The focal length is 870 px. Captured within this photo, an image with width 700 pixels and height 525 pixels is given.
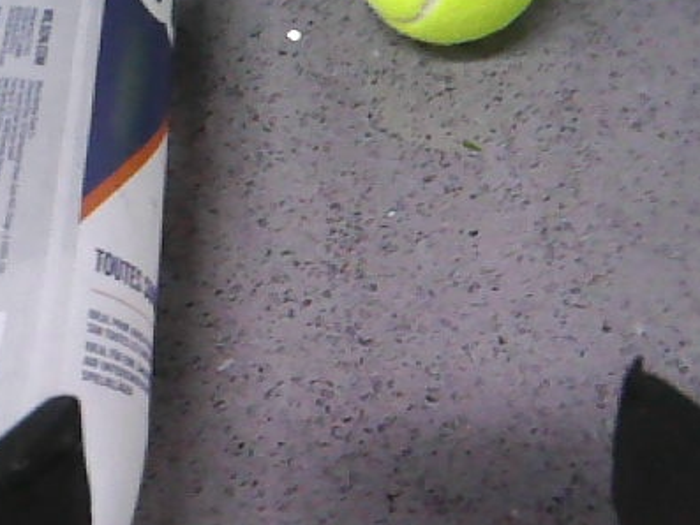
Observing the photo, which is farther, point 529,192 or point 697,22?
point 697,22

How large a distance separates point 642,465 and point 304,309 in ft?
0.536

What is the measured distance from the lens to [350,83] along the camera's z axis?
0.988 feet

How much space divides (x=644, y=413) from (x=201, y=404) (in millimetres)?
168

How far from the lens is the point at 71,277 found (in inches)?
8.10

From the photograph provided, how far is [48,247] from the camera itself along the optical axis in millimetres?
205

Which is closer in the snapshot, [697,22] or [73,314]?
[73,314]

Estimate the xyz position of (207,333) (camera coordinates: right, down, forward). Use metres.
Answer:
(-0.043, 0.021, 0.263)

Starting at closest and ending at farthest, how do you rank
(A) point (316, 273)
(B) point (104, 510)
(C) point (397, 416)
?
(B) point (104, 510), (C) point (397, 416), (A) point (316, 273)

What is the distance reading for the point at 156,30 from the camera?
25.9cm

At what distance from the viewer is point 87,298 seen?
207 mm

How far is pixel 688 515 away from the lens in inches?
3.80

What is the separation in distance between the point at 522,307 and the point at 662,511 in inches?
6.19

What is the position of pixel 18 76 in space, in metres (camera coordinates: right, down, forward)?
(-0.086, -0.048, 0.222)

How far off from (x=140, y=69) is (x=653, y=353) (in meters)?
0.167

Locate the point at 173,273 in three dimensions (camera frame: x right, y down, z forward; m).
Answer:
(-0.055, 0.004, 0.273)

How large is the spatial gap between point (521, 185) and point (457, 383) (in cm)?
6.9

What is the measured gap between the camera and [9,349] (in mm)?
192

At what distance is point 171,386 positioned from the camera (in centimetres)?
25.6

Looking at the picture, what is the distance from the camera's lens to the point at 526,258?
266mm

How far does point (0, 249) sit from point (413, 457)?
4.74 inches

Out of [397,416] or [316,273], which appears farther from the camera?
[316,273]

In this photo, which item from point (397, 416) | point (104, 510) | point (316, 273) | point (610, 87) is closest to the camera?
point (104, 510)
